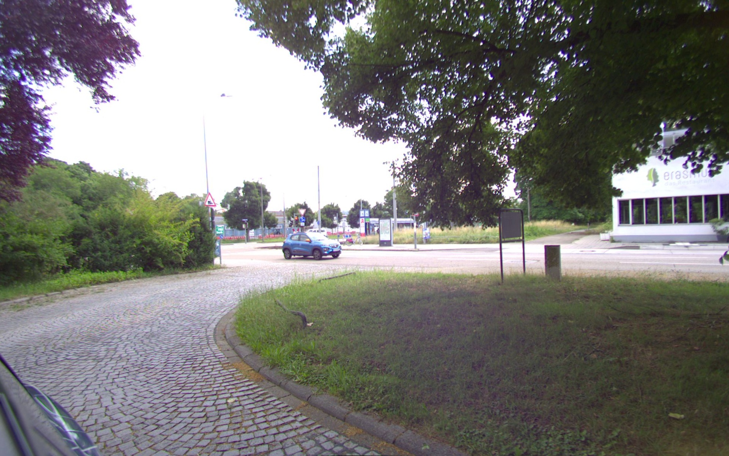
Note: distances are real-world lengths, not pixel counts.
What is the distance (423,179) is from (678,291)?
209 inches

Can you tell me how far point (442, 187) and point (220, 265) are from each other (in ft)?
55.7

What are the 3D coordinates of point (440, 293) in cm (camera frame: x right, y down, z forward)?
(182, 145, 849)

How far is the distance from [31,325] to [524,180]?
10044 mm

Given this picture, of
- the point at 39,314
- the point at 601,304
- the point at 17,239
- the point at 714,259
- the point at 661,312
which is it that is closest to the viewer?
the point at 661,312

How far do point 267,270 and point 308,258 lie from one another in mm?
2771

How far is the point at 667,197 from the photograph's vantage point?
21.5 metres

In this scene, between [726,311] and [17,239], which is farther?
[17,239]

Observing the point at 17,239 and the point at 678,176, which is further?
the point at 678,176

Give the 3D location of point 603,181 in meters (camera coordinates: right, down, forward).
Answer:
(4.79, -0.85, 7.43)

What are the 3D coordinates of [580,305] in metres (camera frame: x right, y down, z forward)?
(3.80, 1.30, 6.47)

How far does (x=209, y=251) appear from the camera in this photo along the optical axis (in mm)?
17770

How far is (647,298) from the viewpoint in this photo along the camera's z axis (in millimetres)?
6661

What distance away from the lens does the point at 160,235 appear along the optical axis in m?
15.8

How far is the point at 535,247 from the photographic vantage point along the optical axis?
27.0m

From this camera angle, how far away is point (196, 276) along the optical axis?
17111 millimetres

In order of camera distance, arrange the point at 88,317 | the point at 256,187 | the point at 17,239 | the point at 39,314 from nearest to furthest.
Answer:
the point at 88,317 < the point at 39,314 < the point at 17,239 < the point at 256,187

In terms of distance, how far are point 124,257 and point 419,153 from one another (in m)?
12.4

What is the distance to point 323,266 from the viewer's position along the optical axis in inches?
769

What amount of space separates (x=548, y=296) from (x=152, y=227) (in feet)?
49.8

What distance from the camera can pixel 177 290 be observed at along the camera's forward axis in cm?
1252

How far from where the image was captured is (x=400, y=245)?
3464 cm

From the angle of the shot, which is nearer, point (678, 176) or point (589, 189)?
point (589, 189)
